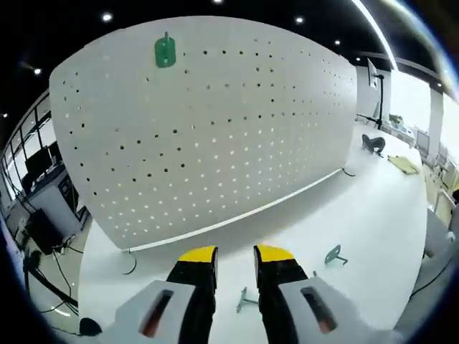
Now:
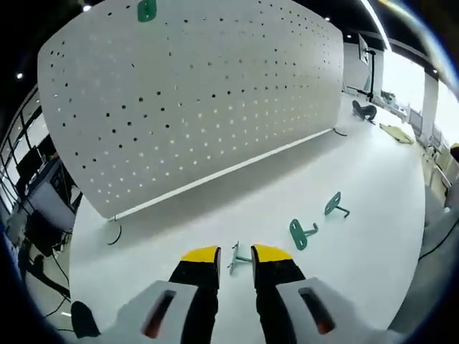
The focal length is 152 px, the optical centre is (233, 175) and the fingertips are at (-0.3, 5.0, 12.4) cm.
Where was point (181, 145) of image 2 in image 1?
[195, 184]
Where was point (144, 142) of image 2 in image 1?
[158, 179]
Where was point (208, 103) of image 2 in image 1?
[223, 145]
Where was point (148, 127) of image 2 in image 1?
[162, 164]
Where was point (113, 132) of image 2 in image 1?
[127, 166]
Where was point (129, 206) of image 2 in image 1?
[143, 241]
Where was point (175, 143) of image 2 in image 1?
[189, 182]
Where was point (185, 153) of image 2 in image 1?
[199, 191]
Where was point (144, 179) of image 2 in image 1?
[156, 212]
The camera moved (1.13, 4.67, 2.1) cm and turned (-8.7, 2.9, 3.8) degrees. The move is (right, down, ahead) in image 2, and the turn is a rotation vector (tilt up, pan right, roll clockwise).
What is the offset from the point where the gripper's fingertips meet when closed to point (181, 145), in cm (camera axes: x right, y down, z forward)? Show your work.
In image 1: (195, 184)
Lens distortion: too large to triangulate
Depth by eye ≈ 22.6 cm
Right of the camera ≈ -8.1 cm
Down from the camera ≈ -4.7 cm
Offset = (right, down, depth) − fingertips = (-8.1, -4.7, 22.6) − (-0.3, 5.0, 12.4) = (-7.8, -9.7, 10.2) cm
Between the fingers? no
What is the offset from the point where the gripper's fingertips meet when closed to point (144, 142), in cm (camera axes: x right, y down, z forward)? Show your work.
In image 1: (158, 179)
Lens distortion: too large to triangulate
Depth by eye ≈ 19.1 cm
Right of the camera ≈ -12.9 cm
Down from the camera ≈ -4.8 cm
Offset = (right, down, depth) − fingertips = (-12.9, -4.8, 19.1) − (-0.3, 5.0, 12.4) = (-12.6, -9.8, 6.7) cm
Between the fingers? no
